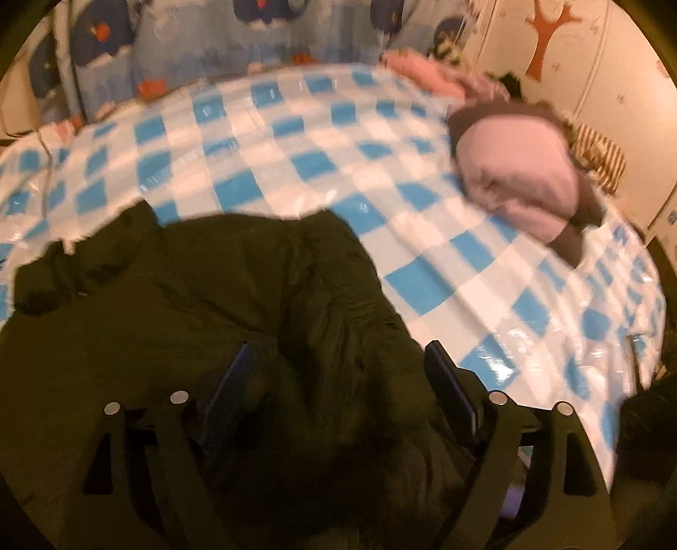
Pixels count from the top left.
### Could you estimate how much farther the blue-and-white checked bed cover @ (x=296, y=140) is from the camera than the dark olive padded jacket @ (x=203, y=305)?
17.3 centimeters

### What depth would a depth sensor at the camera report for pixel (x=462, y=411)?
7.1 centimeters

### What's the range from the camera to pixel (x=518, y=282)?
24.9 centimeters

